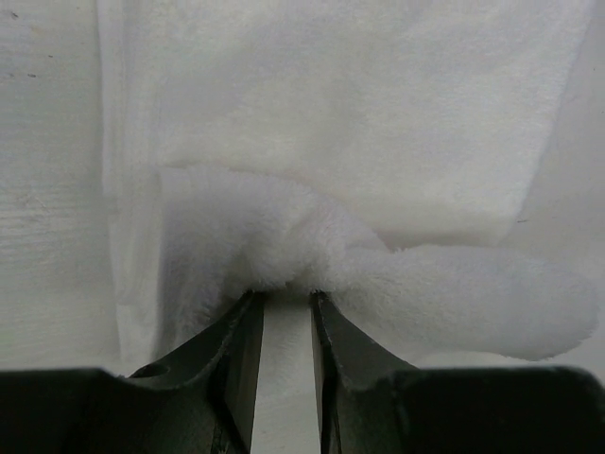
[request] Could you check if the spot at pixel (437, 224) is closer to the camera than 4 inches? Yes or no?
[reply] no
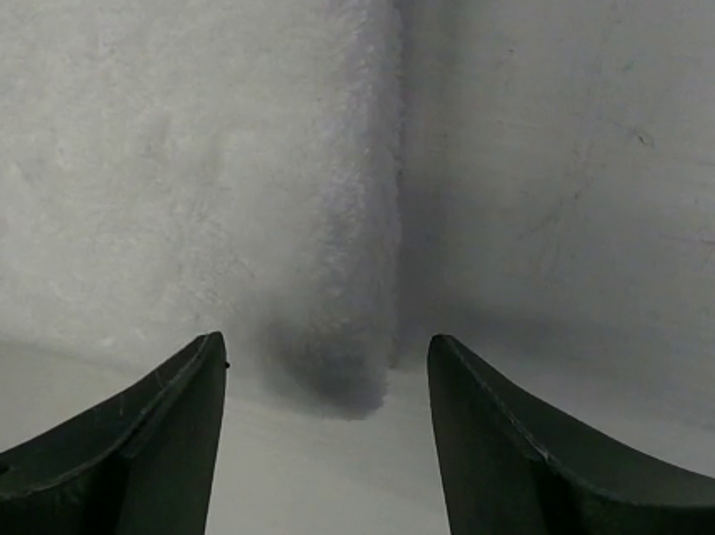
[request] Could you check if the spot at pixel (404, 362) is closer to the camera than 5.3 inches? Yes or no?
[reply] no
